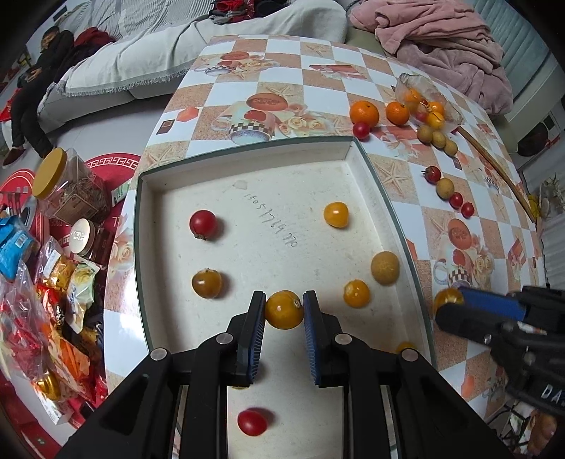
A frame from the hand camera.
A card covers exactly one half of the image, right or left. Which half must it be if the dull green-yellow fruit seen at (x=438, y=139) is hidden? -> right
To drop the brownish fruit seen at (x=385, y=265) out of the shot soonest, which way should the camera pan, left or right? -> left
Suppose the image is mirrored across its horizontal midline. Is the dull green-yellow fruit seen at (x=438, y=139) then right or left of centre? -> right
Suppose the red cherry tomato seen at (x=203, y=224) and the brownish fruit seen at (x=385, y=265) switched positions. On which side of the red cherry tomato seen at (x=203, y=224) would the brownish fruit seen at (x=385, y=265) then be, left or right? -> left
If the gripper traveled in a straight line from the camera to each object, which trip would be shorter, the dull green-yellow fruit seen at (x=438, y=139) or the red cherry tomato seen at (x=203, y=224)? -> the red cherry tomato
